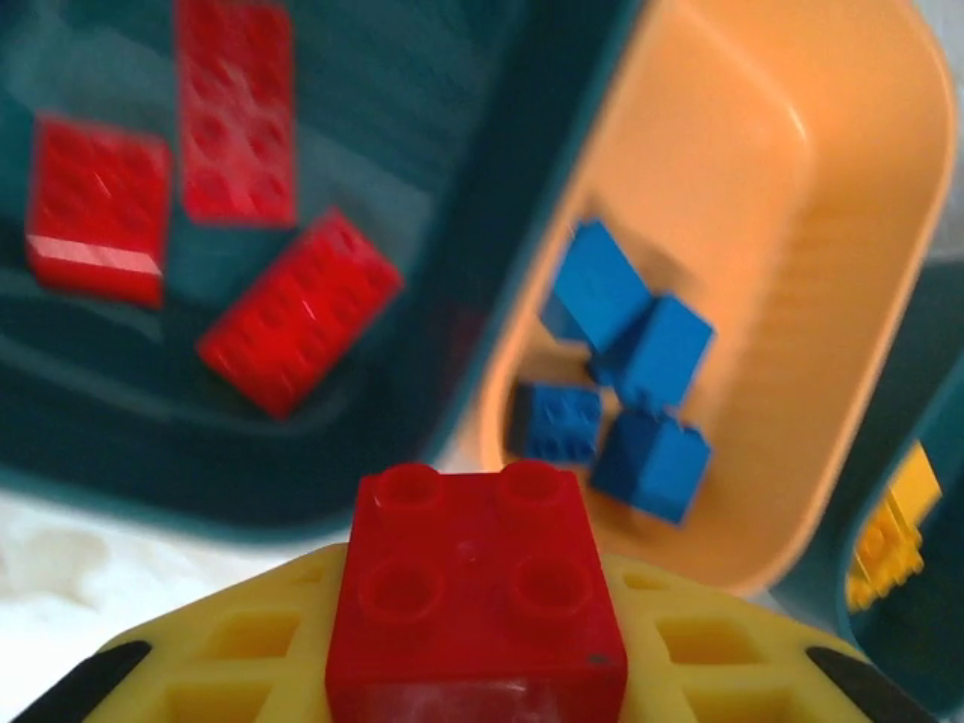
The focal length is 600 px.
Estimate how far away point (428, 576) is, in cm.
6.4
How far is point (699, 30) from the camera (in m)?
0.260
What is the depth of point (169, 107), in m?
0.187
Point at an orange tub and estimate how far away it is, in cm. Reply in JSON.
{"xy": [768, 158], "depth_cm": 28.9}
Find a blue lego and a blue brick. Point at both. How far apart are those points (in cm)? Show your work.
Blue lego: pixel (654, 460), depth ≈ 24.3 cm
Blue brick: pixel (597, 297), depth ≈ 22.3 cm
Offset in the image plane ≈ 7.0 cm
Depth offset = 24.3 − 22.3 = 2.0 cm
Total distance = √(offset in the image plane² + depth offset²) = √(7.0² + 2.0²) = 7.3 cm
